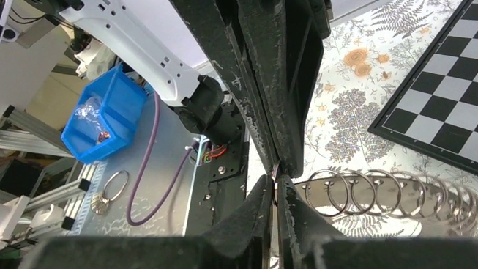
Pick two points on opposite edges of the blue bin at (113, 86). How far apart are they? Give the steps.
Actual size: about 25.6 cm
Edges: (84, 162), (127, 77)
Size in pixels = sqrt((127 - 84)^2 + (162 - 77)^2) = 95 px
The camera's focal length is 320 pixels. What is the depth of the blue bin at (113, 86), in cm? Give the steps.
Depth = focal length * actual size / size in pixels = 320 * 25.6 / 95 = 86.2 cm
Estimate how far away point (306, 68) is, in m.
0.165
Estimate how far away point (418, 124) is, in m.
0.421
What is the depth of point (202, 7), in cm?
12.3
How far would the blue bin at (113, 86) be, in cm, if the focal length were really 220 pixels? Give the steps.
Depth = focal length * actual size / size in pixels = 220 * 25.6 / 95 = 59.3 cm
